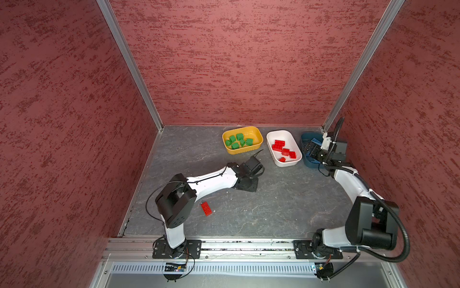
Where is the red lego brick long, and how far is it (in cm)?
(207, 210), 85.3 cm
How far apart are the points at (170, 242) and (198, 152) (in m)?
0.575
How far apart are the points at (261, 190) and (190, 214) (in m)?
0.386
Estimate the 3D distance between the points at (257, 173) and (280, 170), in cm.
13.8
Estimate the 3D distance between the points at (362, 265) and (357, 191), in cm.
53.5
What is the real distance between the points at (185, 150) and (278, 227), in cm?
69.3
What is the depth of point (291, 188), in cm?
94.7
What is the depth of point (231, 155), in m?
1.064
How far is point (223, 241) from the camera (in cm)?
79.1
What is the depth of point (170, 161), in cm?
106.0
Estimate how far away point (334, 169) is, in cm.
63.8
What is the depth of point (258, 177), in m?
0.991
